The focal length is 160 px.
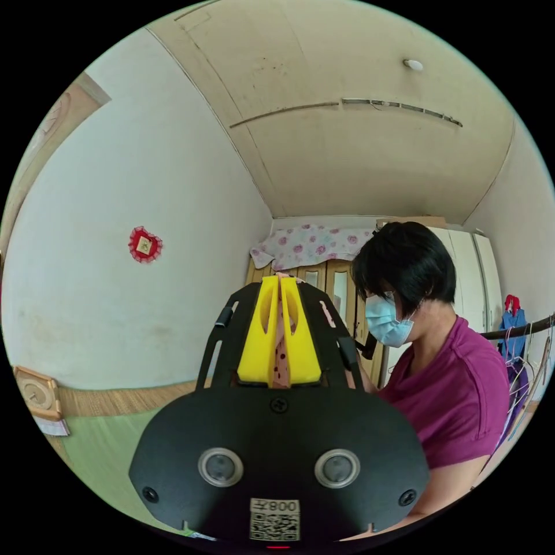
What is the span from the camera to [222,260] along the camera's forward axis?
227.7 cm

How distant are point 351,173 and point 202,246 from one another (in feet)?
9.56

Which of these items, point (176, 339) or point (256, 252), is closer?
point (176, 339)

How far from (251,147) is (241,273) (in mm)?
2225

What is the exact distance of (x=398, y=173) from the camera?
2.24 metres

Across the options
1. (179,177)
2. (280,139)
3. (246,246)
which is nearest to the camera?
(179,177)

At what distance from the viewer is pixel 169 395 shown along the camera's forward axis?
1123mm

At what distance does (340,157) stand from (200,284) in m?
2.99

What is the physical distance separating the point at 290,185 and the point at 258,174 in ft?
2.30

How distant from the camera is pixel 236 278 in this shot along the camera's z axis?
2639 mm

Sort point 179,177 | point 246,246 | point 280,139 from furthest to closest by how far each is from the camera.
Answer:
point 246,246 > point 280,139 > point 179,177

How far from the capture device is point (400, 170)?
7.077ft

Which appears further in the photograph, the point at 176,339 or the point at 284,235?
the point at 284,235

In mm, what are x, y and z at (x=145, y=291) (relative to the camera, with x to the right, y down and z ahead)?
(-1190, 73, 1153)

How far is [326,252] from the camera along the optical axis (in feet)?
9.28

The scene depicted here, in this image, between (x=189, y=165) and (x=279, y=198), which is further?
(x=279, y=198)

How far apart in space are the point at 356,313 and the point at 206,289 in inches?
92.68

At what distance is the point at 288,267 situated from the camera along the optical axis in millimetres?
2953

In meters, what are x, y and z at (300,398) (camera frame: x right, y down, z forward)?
(0.007, 0.041, 0.050)

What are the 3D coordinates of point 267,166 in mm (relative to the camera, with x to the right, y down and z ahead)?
(-226, -2167, 2567)

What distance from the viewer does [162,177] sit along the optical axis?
3.743 feet

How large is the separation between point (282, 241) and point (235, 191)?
51.16 inches

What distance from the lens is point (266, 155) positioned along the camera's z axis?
7.683 feet
